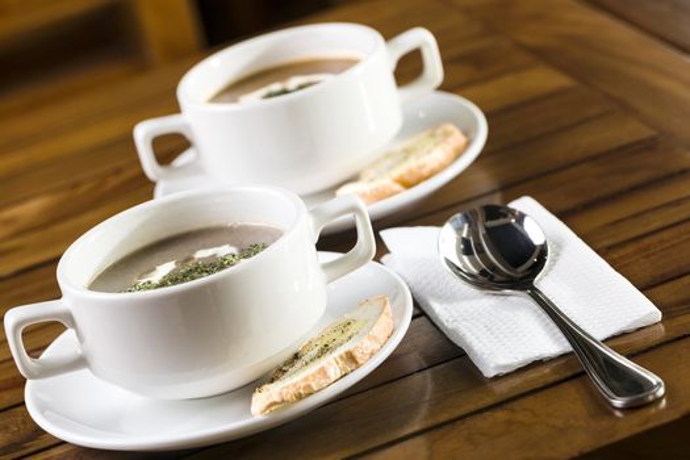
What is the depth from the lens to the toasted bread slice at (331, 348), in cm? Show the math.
Edge pixels: (250, 412), (392, 312)
Actual size across the view ≈ 6.7 cm
Size in the image = √((392 - 250)² + (412 - 312)²) = 174 px
Focal length ≈ 1720 px
Depth = focal length × actual size / size in the image = 1720 × 6.7 / 174 = 66.2 cm
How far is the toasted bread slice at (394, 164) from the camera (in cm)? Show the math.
Edge pixels: (336, 195), (460, 129)
Actual size across the view ≈ 6.8 cm
Size in the image = √((460 - 336)² + (195 - 129)²) = 140 px
Depth = focal length × actual size / size in the image = 1720 × 6.8 / 140 = 83.5 cm
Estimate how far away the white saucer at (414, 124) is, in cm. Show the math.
Edge pixels: (153, 196), (486, 118)
Actual size across the view ≈ 17.5 cm
Size in the image = √((486 - 153)² + (196 - 118)²) = 342 px
Depth = focal length × actual size / size in the image = 1720 × 17.5 / 342 = 88.0 cm
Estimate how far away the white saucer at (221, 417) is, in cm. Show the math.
Edge pixels: (43, 430), (411, 303)
Actual size across the view ≈ 15.4 cm
Size in the image = √((411 - 43)² + (430 - 303)²) = 389 px
Depth = focal length × actual size / size in the image = 1720 × 15.4 / 389 = 68.1 cm
